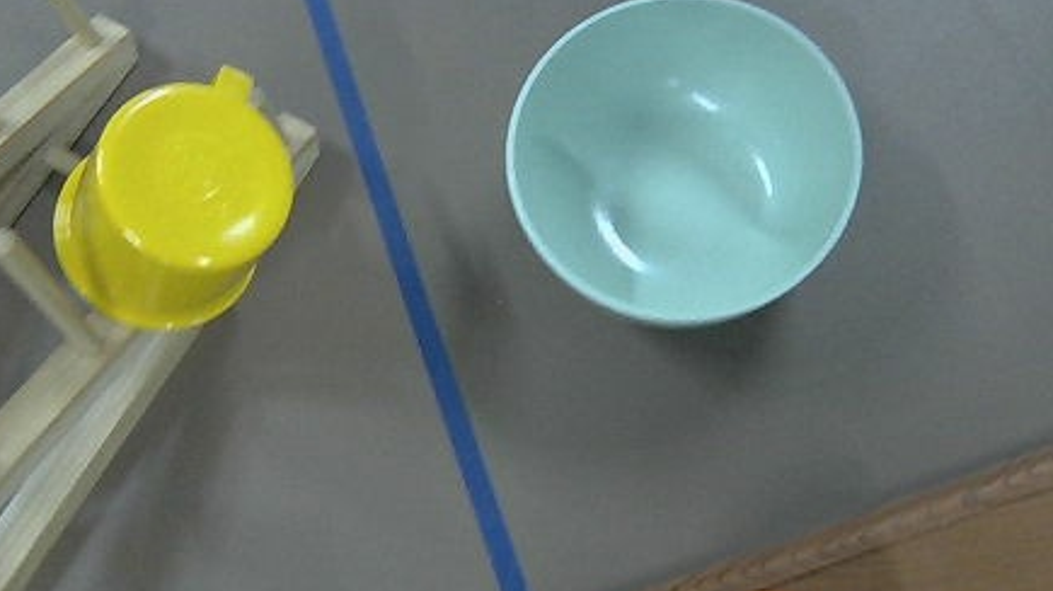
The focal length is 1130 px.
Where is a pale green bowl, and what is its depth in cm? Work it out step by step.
Position in the image: (683, 153)
Edges: (527, 236), (841, 79)
Span in pixels = sqrt((841 - 527)^2 + (236 - 79)^2) = 351 px
Physical span ≈ 13.5 cm
Depth = focal length * physical span / span in pixels = 1130 * 13.5 / 351 = 43.5 cm
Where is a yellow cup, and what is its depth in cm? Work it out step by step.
Position in the image: (168, 216)
Edges: (99, 138), (259, 256)
Span in pixels = sqrt((259 - 99)^2 + (256 - 138)^2) = 199 px
Physical span ≈ 6.3 cm
Depth = focal length * physical span / span in pixels = 1130 * 6.3 / 199 = 35.8 cm
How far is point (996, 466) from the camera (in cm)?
43.5
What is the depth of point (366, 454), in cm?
45.3
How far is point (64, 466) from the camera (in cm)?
43.8
